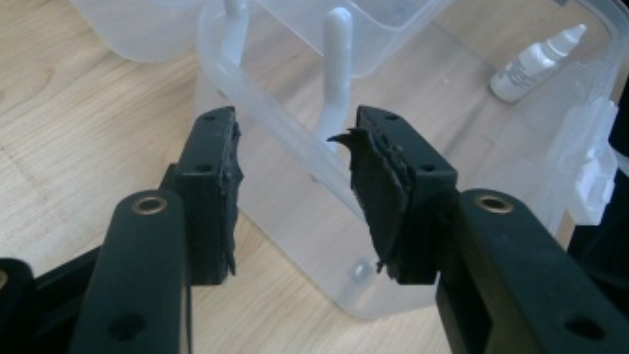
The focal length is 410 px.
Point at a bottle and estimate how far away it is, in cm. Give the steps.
Position in the image: (532, 68)
Opposite edges: (528, 46), (551, 73)
Size in pixels = √((551 − 528)² + (73 − 46)²) = 35 px
Actual size ≈ 3.0 cm
Distance from the camera = focal length × actual size ÷ size in pixels = 410 × 3.0 ÷ 35 = 35.1 cm
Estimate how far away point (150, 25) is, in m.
0.31
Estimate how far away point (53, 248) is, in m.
0.22
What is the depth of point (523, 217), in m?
0.07
